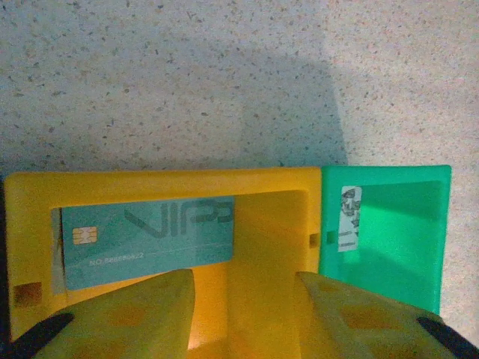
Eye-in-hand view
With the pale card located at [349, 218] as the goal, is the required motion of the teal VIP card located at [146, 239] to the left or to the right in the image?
Right
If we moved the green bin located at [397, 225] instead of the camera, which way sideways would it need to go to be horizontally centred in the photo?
Left
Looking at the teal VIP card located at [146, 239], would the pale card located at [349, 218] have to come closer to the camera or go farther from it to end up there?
Closer
